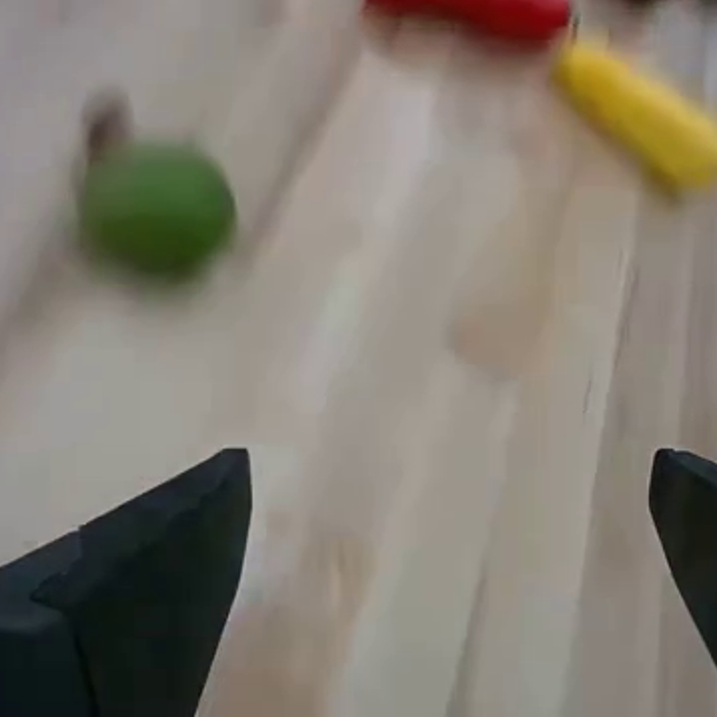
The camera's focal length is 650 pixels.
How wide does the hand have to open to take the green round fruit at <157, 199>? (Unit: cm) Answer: 5.0 cm.
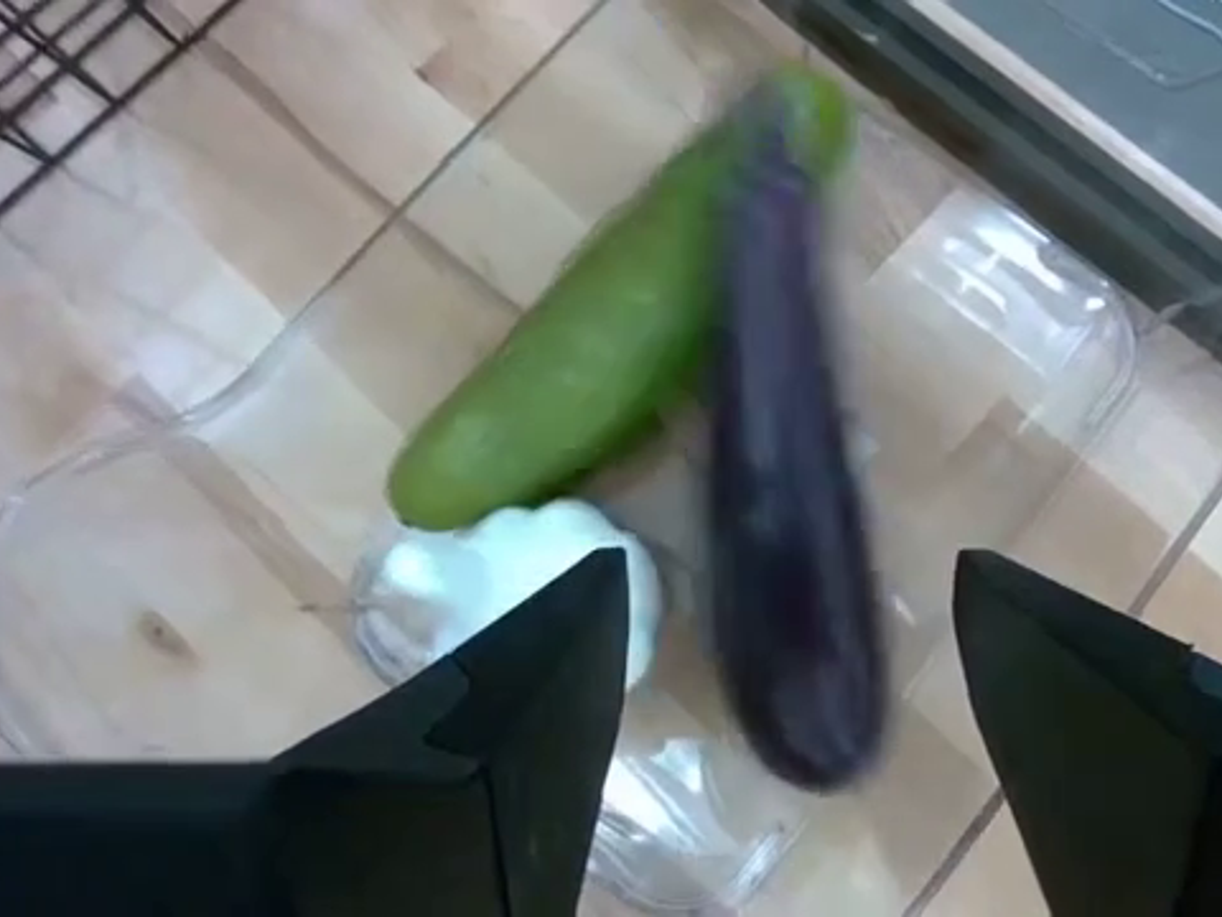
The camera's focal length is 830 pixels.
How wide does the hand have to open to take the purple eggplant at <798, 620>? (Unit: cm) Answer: 3.2 cm.
